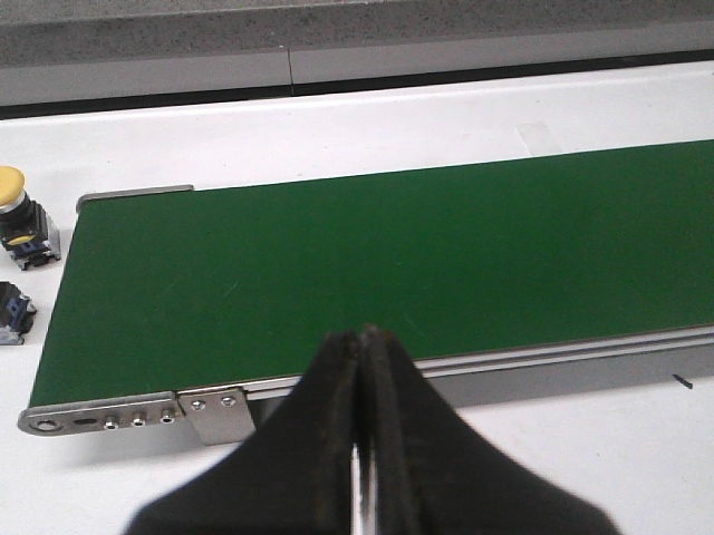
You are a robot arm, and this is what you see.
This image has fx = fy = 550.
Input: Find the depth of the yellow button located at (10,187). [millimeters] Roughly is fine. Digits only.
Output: 377
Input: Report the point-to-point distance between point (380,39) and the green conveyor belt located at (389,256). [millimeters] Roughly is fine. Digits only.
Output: 271
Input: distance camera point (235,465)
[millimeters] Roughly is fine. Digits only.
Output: 66
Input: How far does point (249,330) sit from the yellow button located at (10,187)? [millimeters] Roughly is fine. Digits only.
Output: 207
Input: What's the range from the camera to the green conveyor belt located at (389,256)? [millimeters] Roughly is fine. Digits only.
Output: 344
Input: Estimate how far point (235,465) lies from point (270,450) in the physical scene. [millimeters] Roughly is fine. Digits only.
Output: 5
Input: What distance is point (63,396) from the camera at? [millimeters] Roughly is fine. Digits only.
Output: 286
